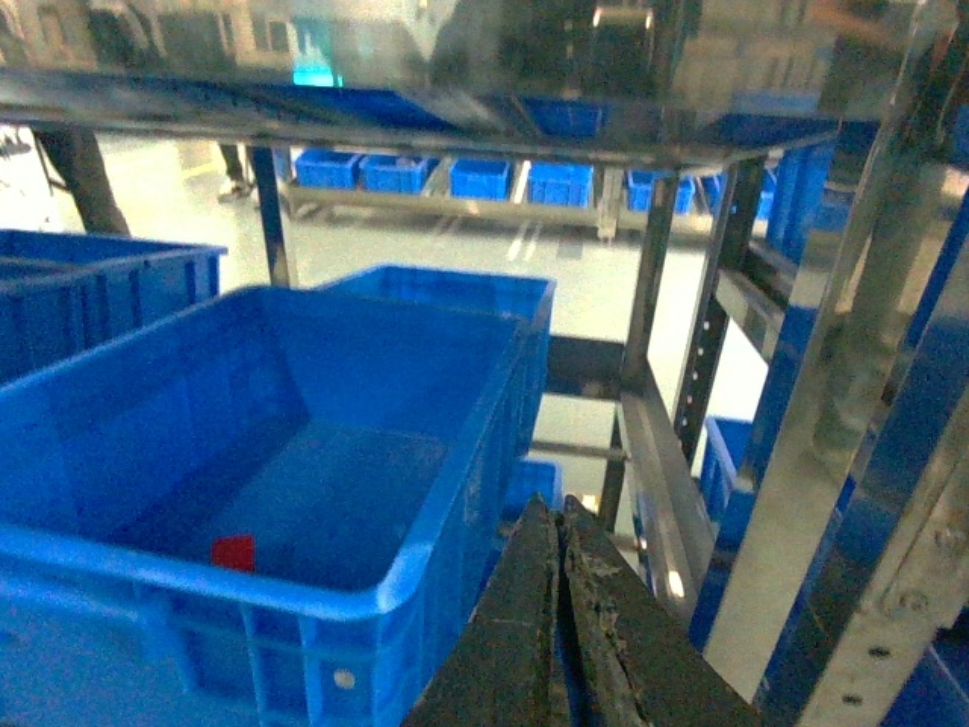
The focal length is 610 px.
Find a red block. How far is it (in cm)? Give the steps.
Position in the image: (235, 553)
Edge pixels: (211, 553), (255, 553)
Size in the image = 255 - 211 = 44 px
Real size ≈ 3.2 cm
Distance from the camera = focal length * real size / size in the image = 610 * 3.2 / 44 = 44.4 cm
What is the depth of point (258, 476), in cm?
62.7
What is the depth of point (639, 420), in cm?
87.4
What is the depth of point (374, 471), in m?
0.65
